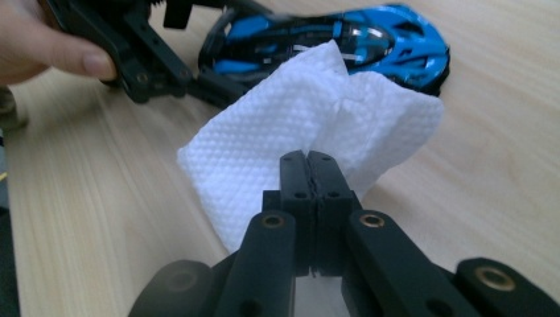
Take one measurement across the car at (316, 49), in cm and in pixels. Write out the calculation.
Physical span ≈ 15.0 cm
Edge pixels: (201, 50), (448, 49)
Span in pixels = √((448 − 201)² + (50 − 49)²) = 247 px
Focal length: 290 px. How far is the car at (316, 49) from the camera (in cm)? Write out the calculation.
Depth = focal length × physical span / span in pixels = 290 × 15.0 / 247 = 17.6 cm
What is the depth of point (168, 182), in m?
0.183
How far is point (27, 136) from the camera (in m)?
0.246
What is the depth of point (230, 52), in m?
0.187
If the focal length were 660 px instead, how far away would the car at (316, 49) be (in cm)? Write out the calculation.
Depth = focal length × physical span / span in pixels = 660 × 15.0 / 247 = 40.1 cm
